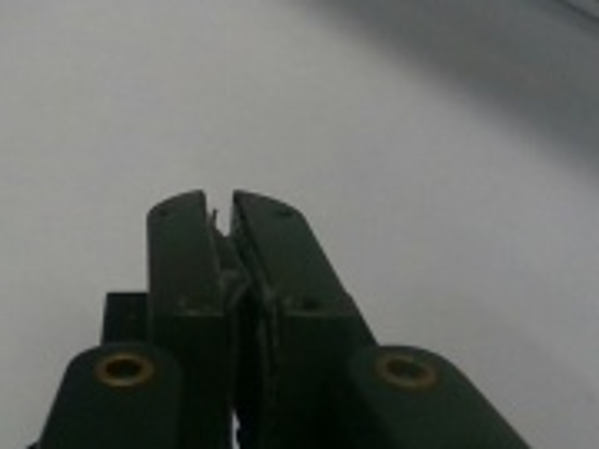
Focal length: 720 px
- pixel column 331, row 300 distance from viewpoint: 83 mm
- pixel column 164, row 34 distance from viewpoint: 196 mm
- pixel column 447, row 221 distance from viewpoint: 171 mm
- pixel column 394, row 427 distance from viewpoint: 67 mm
